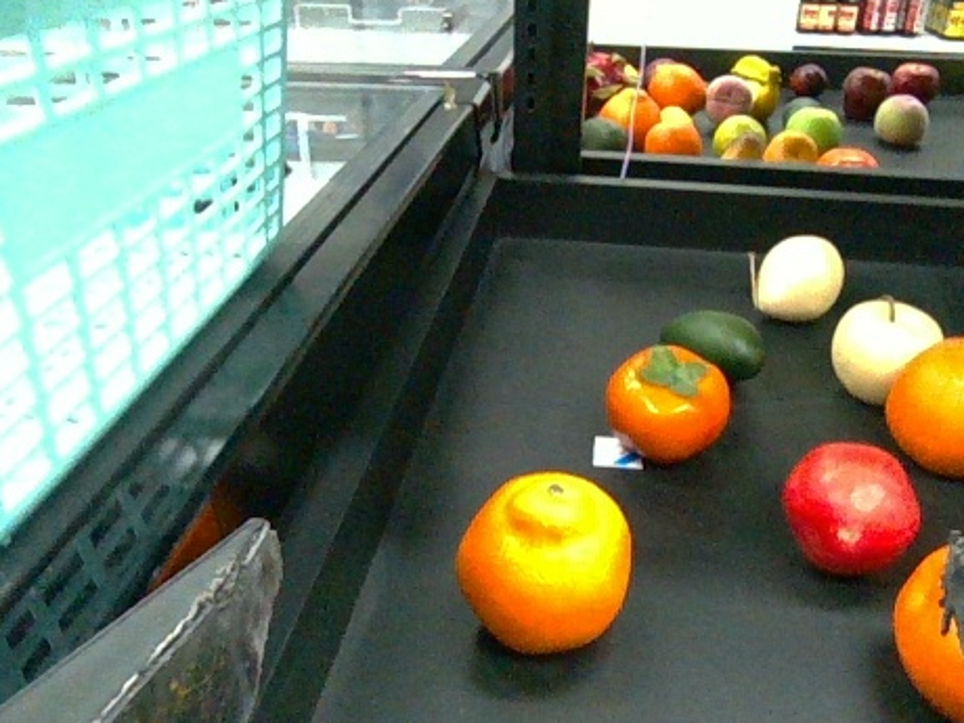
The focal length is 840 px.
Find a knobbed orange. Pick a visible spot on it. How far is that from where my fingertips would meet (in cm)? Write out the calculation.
Where the fingertips would meet: pixel (609, 556), depth ≈ 10.2 cm
Knobbed orange: pixel (541, 560), depth ≈ 45.3 cm
Ahead = object depth − fingertip depth = 45.3 − 10.2 = 35.1 cm
Right of the fingertips ≈ -0.6 cm
Down from the fingertips ≈ 7.6 cm
Total distance = √(ahead² + right² + down²) = √(35.1² + (-0.6)² + 7.6²) = 35.9 cm
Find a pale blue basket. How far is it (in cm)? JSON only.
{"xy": [55, 185], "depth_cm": 28.4}
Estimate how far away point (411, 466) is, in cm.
61.8
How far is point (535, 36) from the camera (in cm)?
98.2
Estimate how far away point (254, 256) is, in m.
0.494
